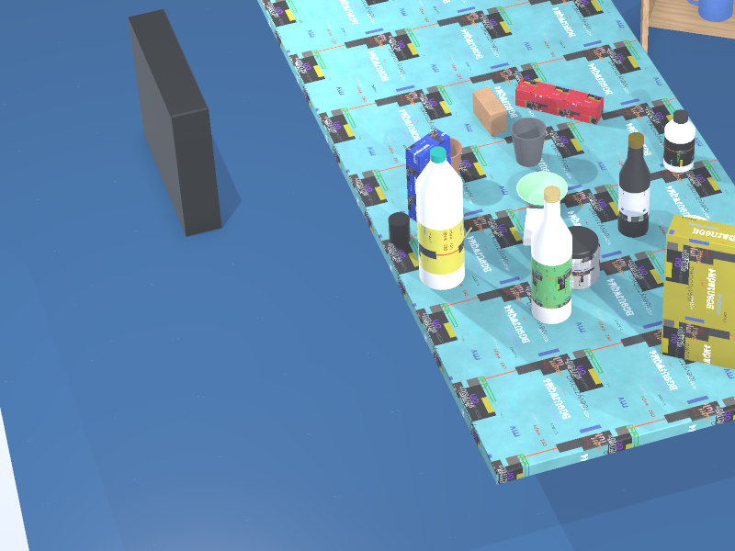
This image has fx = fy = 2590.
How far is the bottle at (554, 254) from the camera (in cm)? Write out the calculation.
Real size ≈ 7.5 cm
Edges: (531, 254), (571, 254)
Size in pixels = 571 - 531 = 40 px
Depth = focal length × real size / size in pixels = 2590 × 7.5 / 40 = 485.6 cm
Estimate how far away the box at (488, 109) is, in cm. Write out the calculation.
Real size ≈ 10.6 cm
Edges: (474, 90), (505, 131)
Size in pixels = √((505 - 474)² + (131 - 90)²) = 51 px
Depth = focal length × real size / size in pixels = 2590 × 10.6 / 51 = 538.3 cm
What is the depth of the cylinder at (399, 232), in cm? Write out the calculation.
Real size ≈ 6.5 cm
Edges: (399, 212), (399, 245)
Size in pixels = 245 - 212 = 33 px
Depth = focal length × real size / size in pixels = 2590 × 6.5 / 33 = 510.2 cm
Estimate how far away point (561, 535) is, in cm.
556.7
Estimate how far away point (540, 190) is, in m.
5.173
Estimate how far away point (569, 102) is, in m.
5.310
